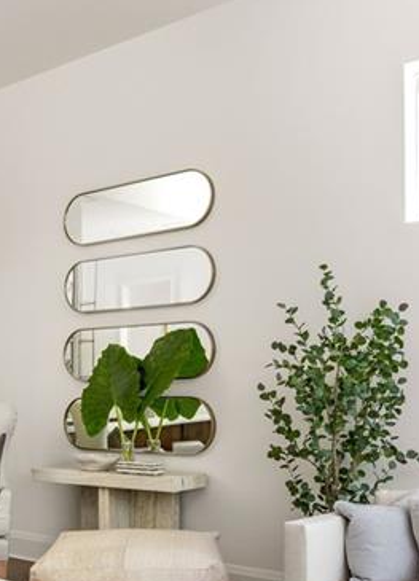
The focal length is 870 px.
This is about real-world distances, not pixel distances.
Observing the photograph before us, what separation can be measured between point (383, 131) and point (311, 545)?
193 centimetres

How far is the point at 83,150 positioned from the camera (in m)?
5.24

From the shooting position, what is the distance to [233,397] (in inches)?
174

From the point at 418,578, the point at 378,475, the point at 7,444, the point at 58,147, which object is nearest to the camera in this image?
the point at 418,578

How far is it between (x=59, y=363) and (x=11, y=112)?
67.8 inches

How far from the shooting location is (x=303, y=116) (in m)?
4.30

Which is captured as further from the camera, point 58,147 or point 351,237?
point 58,147

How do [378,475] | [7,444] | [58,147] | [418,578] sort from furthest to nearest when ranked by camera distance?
[58,147] → [7,444] → [378,475] → [418,578]

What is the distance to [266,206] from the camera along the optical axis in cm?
440

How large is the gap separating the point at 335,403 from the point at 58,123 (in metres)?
2.75

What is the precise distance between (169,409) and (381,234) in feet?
4.74

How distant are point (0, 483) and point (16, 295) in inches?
59.9

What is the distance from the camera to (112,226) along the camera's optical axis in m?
5.03

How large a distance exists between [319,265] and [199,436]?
1096 mm

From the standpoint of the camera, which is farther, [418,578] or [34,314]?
[34,314]

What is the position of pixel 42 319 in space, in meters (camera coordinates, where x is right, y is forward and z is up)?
(-1.04, 5.35, -0.18)

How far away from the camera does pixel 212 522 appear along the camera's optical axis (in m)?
4.41

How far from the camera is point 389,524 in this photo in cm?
318

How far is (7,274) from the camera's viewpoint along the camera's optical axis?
5.59 metres

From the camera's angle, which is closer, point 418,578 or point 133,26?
point 418,578

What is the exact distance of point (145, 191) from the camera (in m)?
4.91

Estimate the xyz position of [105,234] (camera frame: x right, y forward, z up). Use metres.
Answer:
(-0.61, 5.06, 0.32)

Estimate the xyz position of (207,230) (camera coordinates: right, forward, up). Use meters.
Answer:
(-0.01, 4.62, 0.32)
